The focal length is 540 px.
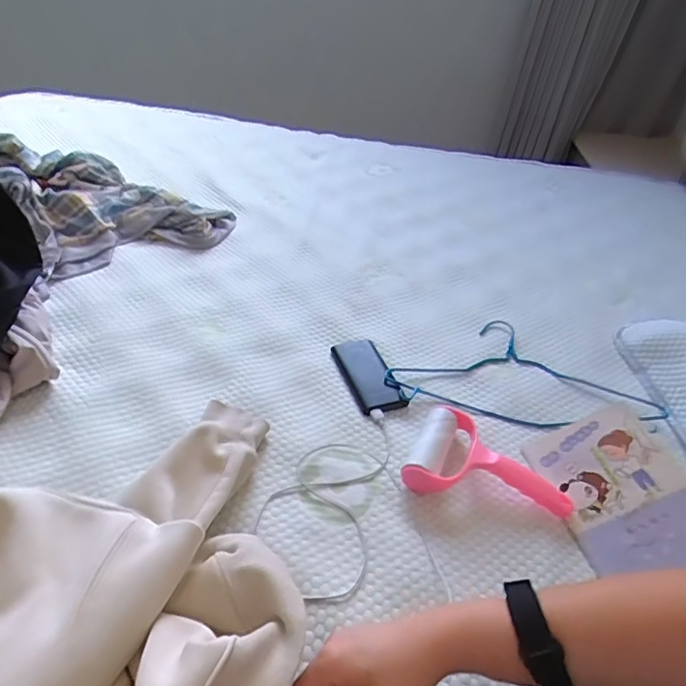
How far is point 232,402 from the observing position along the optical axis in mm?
723

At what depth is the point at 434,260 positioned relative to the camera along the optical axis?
1.086 meters

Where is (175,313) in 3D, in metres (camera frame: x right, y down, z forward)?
(-0.270, -0.048, 0.868)

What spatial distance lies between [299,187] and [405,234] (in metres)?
0.293

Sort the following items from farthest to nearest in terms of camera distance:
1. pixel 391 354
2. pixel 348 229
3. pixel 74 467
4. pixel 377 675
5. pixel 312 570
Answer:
1. pixel 348 229
2. pixel 391 354
3. pixel 74 467
4. pixel 312 570
5. pixel 377 675

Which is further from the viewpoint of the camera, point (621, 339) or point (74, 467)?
point (621, 339)

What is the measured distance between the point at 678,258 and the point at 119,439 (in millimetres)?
1151

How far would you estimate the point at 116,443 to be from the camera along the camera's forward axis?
0.647 metres

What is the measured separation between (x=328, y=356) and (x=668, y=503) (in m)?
0.473

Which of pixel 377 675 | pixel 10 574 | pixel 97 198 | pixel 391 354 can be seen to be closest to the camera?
pixel 377 675

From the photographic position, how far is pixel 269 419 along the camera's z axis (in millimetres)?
706

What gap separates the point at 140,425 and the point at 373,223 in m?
0.709

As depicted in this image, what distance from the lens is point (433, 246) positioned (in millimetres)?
1137

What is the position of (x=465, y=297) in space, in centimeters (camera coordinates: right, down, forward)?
(22.4, -8.3, 98.2)

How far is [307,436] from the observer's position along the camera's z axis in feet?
2.264

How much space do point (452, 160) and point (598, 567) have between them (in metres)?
1.112

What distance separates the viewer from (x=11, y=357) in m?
0.682

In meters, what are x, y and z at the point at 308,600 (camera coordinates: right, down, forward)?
(-0.034, 0.250, 0.522)

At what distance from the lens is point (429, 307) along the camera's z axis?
37.68 inches

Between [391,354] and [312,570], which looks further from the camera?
[391,354]

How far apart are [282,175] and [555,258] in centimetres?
67.6

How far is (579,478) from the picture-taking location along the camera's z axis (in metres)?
0.645

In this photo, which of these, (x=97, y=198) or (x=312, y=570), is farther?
(x=97, y=198)
